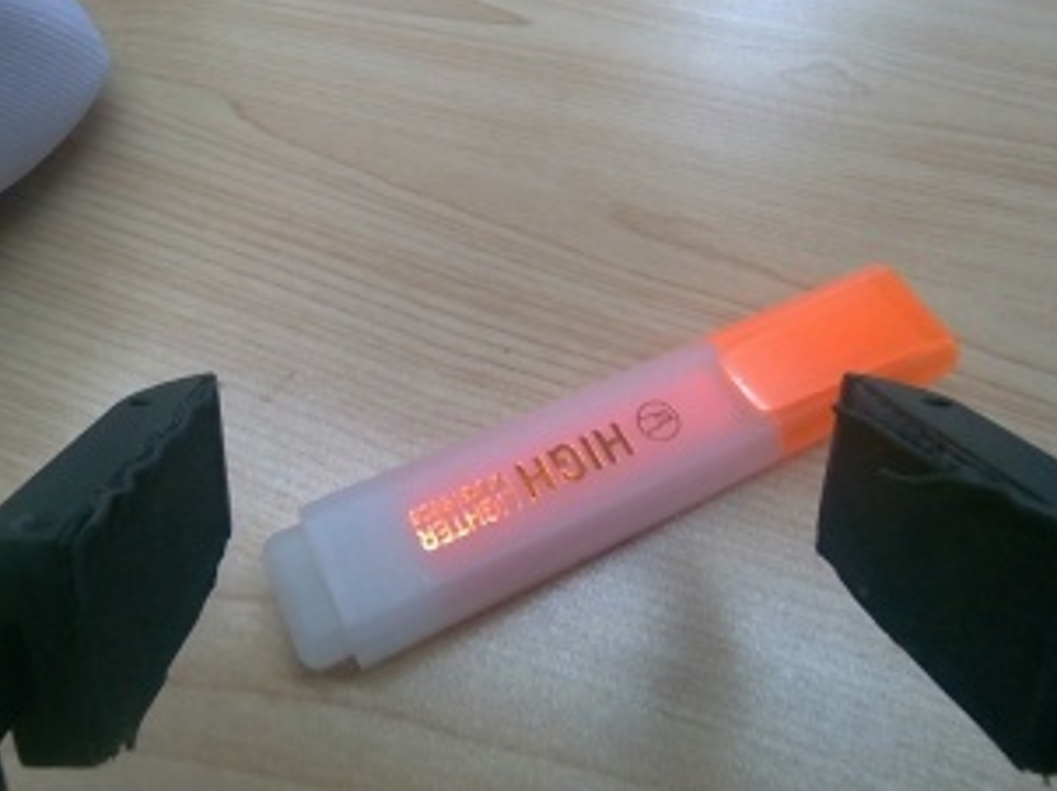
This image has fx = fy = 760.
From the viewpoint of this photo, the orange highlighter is 113 mm away.
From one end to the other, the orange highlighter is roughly 120 mm.
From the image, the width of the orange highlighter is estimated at 25 mm.
